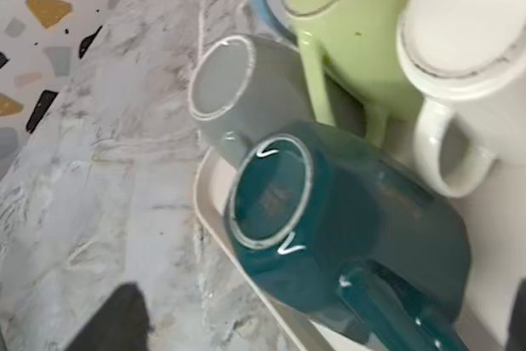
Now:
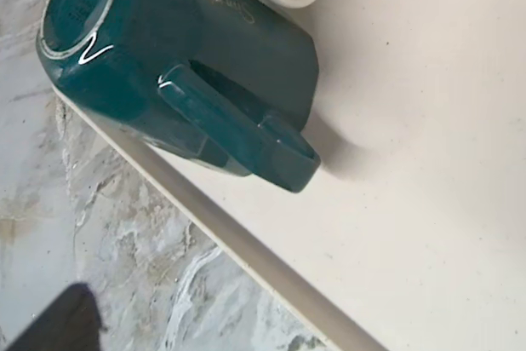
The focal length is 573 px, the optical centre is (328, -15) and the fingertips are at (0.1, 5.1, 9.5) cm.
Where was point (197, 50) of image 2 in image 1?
[373, 249]
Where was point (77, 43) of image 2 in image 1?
[272, 236]
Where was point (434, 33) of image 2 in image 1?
out of view
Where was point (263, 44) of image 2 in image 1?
[426, 238]
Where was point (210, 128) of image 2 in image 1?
[380, 331]
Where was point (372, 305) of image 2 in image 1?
out of view
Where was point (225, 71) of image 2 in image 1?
[394, 267]
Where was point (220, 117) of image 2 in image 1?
[390, 321]
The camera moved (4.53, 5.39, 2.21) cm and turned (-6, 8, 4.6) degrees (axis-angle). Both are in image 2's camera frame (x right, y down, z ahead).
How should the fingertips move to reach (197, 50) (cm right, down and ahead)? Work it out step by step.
Match in image 1: (373, 249)
Lens distortion: small, but non-square pixels can throw off triangulation
Estimated depth ≈ 23.1 cm
Right of the camera ≈ -5.3 cm
Down from the camera ≈ 2.4 cm
From the fingertips = (right, down, depth) - fingertips = (-5.3, 2.4, 23.1) - (0.1, 5.1, 9.5) = (-5.4, -2.7, 13.6) cm
Between the fingers? no
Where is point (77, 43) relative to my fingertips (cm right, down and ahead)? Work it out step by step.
Match in image 1: (272, 236)
Lens distortion: small, but non-square pixels can throw off triangulation
Estimated depth ≈ 21.8 cm
Right of the camera = (x - centre x) · depth / focal length = (77 - 328) · 21.8 / 573 = -9.5 cm
Down from the camera = (y - centre y) · depth / focal length = (43 - (-15)) · 21.8 / 573 = 2.2 cm
From the fingertips = (right, down, depth) - fingertips = (-9.5, 2.2, 21.8) - (0.1, 5.1, 9.5) = (-9.6, -2.9, 12.3) cm
Between the fingers? no
